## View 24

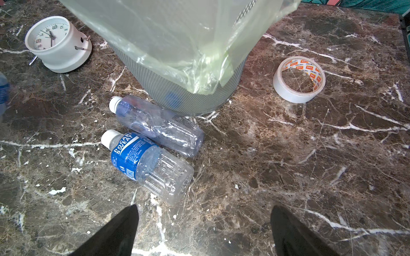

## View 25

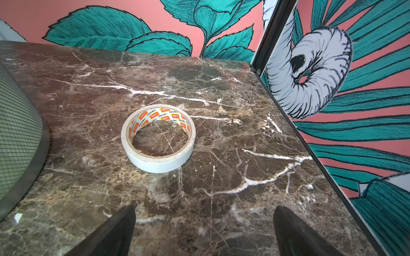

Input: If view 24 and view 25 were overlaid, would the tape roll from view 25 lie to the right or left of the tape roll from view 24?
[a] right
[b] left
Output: b
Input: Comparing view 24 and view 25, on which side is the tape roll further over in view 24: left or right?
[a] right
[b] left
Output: a
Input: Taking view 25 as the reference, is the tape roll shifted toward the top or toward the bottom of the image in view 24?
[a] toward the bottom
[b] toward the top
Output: b
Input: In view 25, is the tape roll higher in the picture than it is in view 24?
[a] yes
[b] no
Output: b
